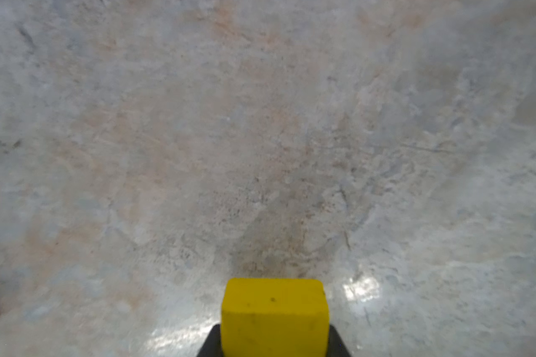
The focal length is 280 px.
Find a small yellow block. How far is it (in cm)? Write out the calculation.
Location: (273, 311)
Edge pixels: (224, 354), (325, 356)
Span in the image = √((325 - 224)² + (356 - 354)²) = 101 px
Real span ≈ 2.8 cm
Depth = focal length × real span / span in the image = 280 × 2.8 / 101 = 7.8 cm
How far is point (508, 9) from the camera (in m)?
0.083
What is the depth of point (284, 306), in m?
0.078
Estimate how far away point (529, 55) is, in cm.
8.7
